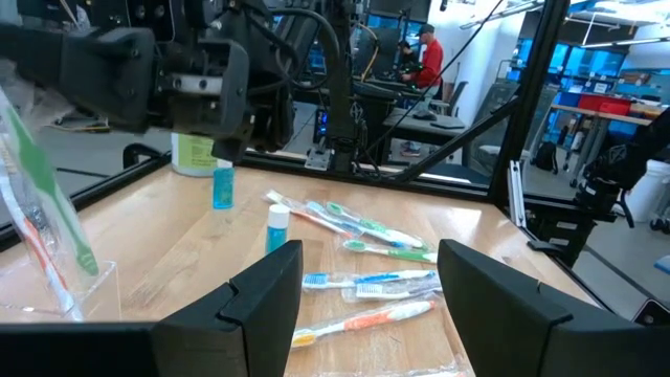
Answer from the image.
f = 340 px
Q: I'd like the distance from the camera to the surface at column 259, row 257.
A: 43.5 cm
Q: How far into the scene is the station at pixel column 72, row 288, counting from the camera?
A: 23.3 cm
Q: Is the surface at column 258, row 350 out past 10 cm from the camera?
A: nope
Q: Which has more distance from the camera: the surface at column 221, row 170 or the surface at column 641, row 119?
A: the surface at column 641, row 119
